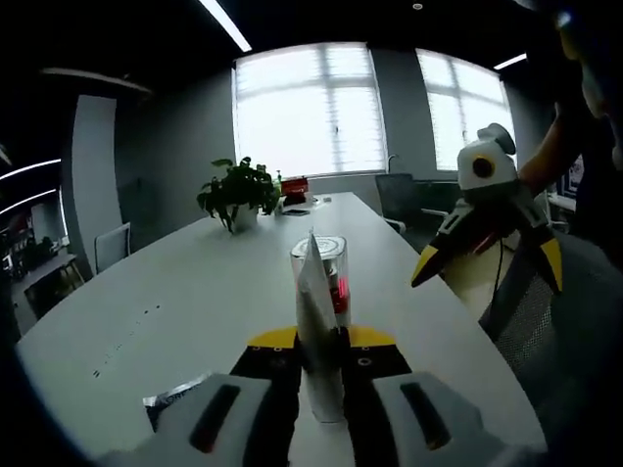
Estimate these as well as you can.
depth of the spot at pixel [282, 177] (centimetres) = 238.1
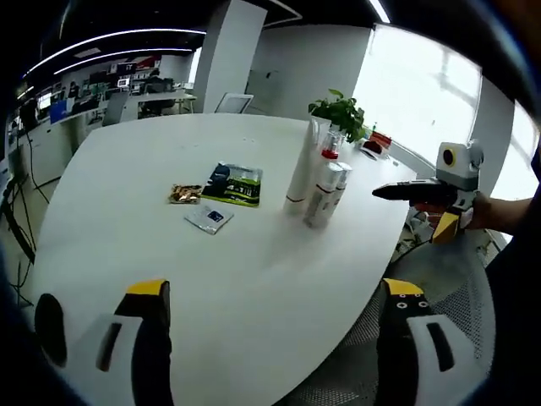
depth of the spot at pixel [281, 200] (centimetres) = 38.8
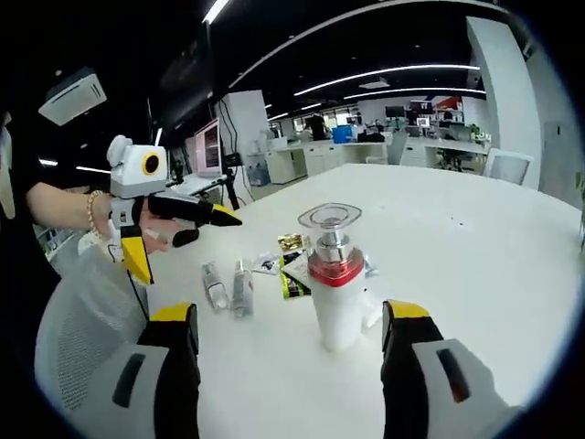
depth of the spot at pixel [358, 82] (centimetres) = 465.4
